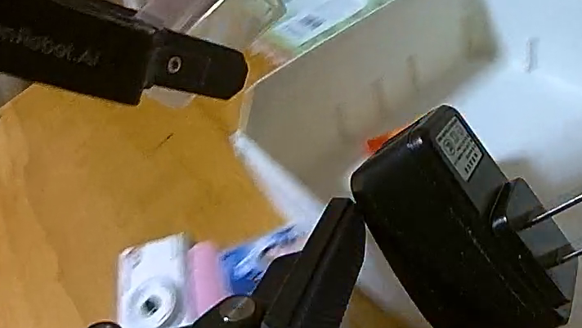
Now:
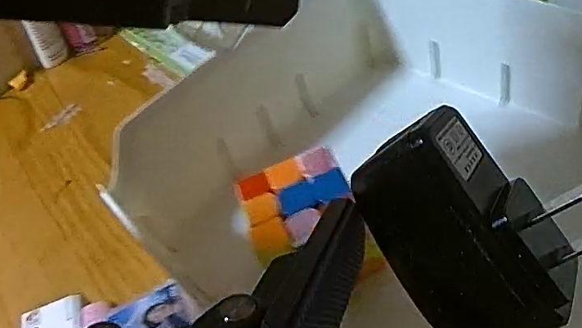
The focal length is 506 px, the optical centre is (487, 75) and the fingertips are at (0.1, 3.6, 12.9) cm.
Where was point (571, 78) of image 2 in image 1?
out of view
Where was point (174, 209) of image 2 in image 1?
[295, 162]
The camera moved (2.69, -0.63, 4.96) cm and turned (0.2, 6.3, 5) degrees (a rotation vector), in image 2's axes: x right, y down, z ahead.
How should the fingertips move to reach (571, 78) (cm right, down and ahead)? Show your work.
Match in image 1: out of view, so can't triangulate
Estimated depth: about 31.4 cm
Right of the camera = (x - centre x) * depth / focal length = (571 - 487) * 31.4 / 506 = 5.2 cm
Down from the camera = (y - centre y) * depth / focal length = (78 - 75) * 31.4 / 506 = 0.2 cm
Offset = (right, down, depth) - fingertips = (5.2, 0.2, 31.4) - (0.1, 3.6, 12.9) = (5.1, -3.4, 18.5) cm
Would closing now pinch that exact spot? no
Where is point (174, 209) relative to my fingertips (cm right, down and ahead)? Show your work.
Match in image 1: (295, 162)
Lens distortion: too large to triangulate
Estimated depth: about 26.2 cm
Right of the camera: about -19.4 cm
Down from the camera: about 8.3 cm
Offset = (right, down, depth) - fingertips = (-19.4, 8.3, 26.2) - (0.1, 3.6, 12.9) = (-19.5, 4.7, 13.3) cm
Would closing now pinch that exact spot? no
